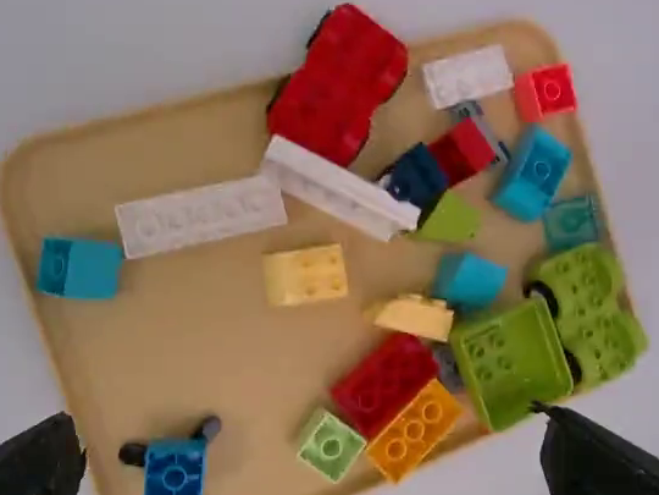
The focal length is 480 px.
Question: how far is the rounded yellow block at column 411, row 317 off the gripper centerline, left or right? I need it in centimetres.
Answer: Roughly 6.0 cm to the right.

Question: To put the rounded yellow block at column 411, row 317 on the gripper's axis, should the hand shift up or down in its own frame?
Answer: It's down.

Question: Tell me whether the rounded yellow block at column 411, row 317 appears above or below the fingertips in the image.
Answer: The rounded yellow block at column 411, row 317 appears above the fingertips in the image.

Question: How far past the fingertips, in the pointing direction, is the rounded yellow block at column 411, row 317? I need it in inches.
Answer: Close to 6.8 in.

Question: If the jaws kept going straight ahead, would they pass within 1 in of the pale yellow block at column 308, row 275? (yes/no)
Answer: no

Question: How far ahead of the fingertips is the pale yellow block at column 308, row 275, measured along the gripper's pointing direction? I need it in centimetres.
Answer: About 18.5 cm, forward only.

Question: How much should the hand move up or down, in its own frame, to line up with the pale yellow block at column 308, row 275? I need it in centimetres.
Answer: Move the gripper 6.0 cm down.

